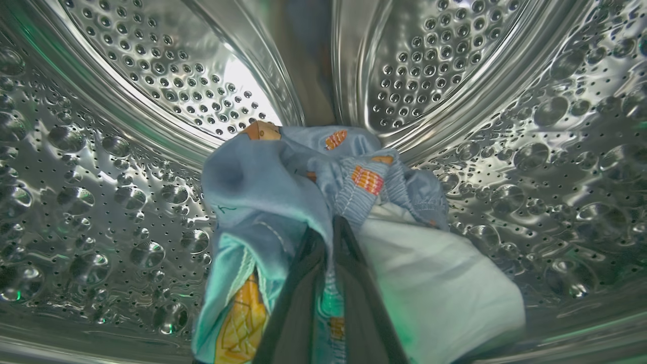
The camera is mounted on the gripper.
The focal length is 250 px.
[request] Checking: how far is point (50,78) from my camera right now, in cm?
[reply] 23.4 centimetres
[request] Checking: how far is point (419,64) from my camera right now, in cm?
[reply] 26.8 centimetres
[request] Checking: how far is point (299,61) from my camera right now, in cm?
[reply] 25.3 centimetres
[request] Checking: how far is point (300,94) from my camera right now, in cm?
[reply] 28.1 centimetres
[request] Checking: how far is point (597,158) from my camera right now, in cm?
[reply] 16.7 centimetres
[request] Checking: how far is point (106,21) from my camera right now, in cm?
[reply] 23.9 centimetres
